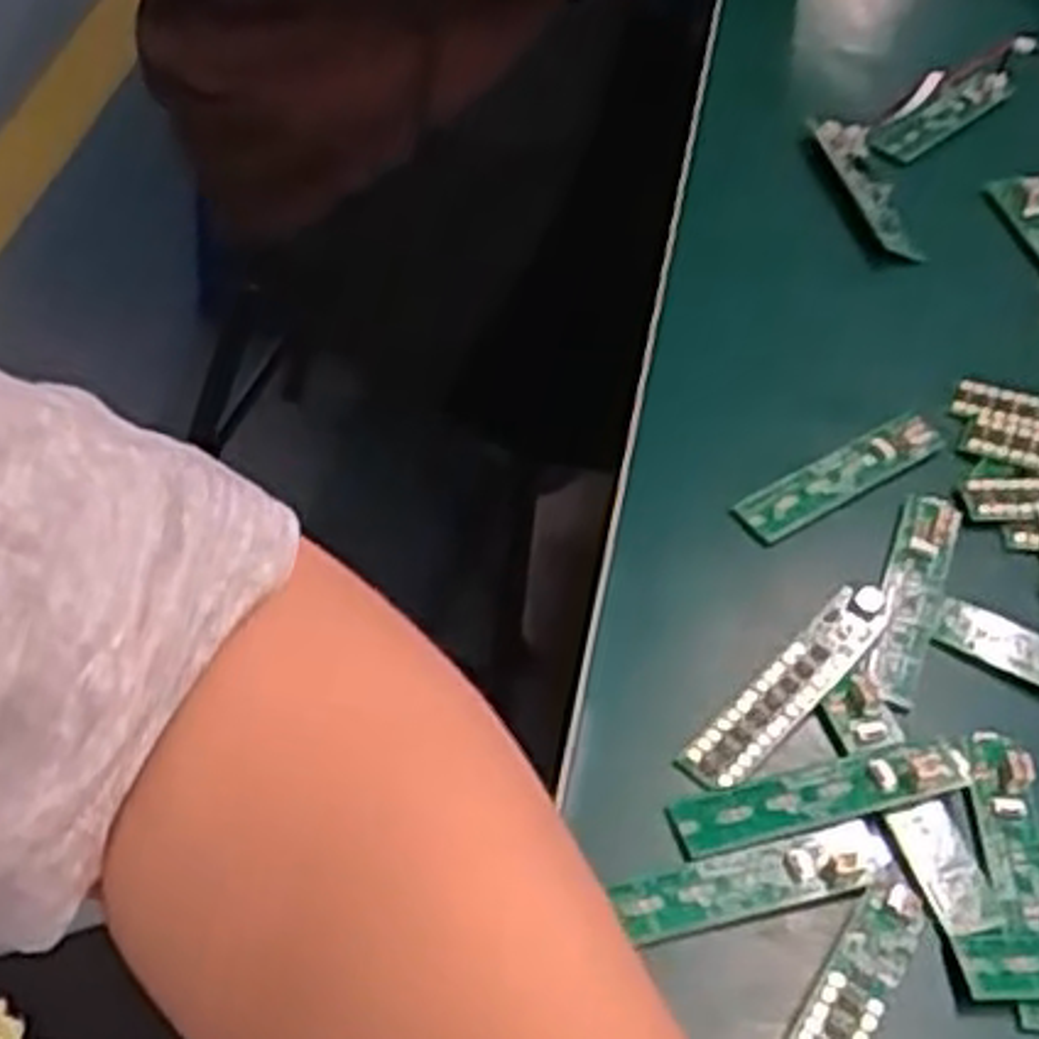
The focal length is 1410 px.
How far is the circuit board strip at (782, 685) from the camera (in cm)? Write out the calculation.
Endpoints: (883, 592), (696, 783)
Real size ≈ 7.7 cm
Size in the image = √((883 - 696)² + (783 - 592)²) = 267 px
Depth = focal length × real size / size in the image = 1410 × 7.7 / 267 = 40.7 cm
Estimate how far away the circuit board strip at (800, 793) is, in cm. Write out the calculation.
Endpoints: (674, 833), (967, 758)
Real size ≈ 8.2 cm
Size in the image = √((967 - 674)² + (833 - 758)²) = 302 px
Depth = focal length × real size / size in the image = 1410 × 8.2 / 302 = 38.3 cm
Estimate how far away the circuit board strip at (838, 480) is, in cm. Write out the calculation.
Endpoints: (745, 528), (933, 426)
Real size ≈ 7.0 cm
Size in the image = √((933 - 745)² + (528 - 426)²) = 214 px
Depth = focal length × real size / size in the image = 1410 × 7.0 / 214 = 46.1 cm
